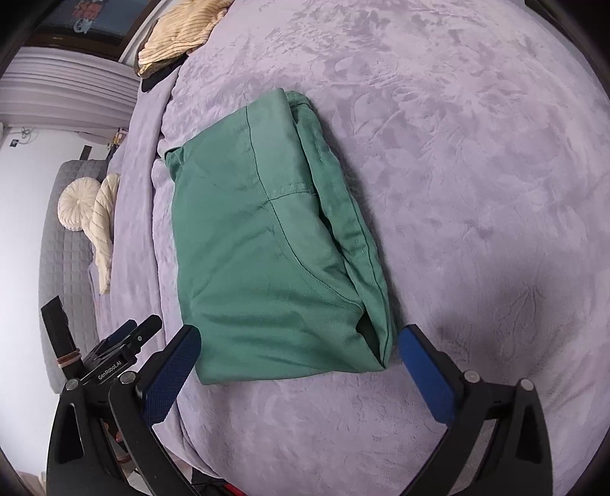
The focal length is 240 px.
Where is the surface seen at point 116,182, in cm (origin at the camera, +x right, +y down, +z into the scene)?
(-75.4, -32.1, 70.9)

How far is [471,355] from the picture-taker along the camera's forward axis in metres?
0.12

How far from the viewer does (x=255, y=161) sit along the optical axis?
199 millimetres

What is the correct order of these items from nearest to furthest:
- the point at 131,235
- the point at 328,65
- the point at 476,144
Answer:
the point at 476,144 → the point at 328,65 → the point at 131,235

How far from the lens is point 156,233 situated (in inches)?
16.91

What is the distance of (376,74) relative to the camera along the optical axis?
0.541 ft

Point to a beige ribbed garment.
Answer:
(183, 30)

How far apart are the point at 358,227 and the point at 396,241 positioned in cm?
3.2

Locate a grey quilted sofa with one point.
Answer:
[64, 244]

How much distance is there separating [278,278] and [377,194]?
10.4 cm

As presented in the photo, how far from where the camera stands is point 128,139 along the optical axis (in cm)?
71.8

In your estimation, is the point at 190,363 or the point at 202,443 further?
the point at 202,443

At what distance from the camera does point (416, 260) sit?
0.15 meters

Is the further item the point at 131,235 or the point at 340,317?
the point at 131,235

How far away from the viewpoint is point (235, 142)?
21.0cm

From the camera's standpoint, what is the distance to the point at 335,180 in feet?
0.56

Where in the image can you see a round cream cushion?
[76, 208]

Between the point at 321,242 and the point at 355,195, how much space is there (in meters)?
0.05

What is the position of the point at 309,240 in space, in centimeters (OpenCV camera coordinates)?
(0.7, -1.5, 17.3)

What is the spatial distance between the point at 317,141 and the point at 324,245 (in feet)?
0.28
